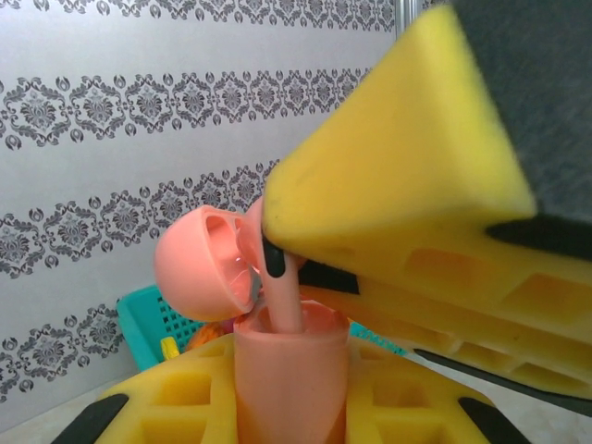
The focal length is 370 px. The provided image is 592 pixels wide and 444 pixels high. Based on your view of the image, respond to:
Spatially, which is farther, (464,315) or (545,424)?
(545,424)

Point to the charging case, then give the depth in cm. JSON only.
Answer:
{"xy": [289, 370], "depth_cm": 5.7}

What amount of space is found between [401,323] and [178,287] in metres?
0.043

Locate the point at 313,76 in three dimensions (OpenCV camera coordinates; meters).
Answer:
(0.039, -0.248, 0.604)

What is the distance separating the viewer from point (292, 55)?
0.573 meters

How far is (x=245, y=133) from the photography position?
21.38 inches

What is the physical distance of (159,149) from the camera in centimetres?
47.0

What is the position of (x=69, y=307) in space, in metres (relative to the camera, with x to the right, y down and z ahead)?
(-0.263, 0.099, 0.431)

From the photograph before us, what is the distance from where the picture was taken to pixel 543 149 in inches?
1.31

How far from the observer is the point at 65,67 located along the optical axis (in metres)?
0.394

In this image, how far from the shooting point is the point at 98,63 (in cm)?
41.3

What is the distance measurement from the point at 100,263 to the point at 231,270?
1.435 ft

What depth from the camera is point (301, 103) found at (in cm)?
59.7

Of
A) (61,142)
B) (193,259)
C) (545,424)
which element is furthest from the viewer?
(61,142)

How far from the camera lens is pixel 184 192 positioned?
0.498 m

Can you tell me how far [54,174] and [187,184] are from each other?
15.6 centimetres

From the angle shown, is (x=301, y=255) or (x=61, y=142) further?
(x=61, y=142)

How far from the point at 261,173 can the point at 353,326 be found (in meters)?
0.307
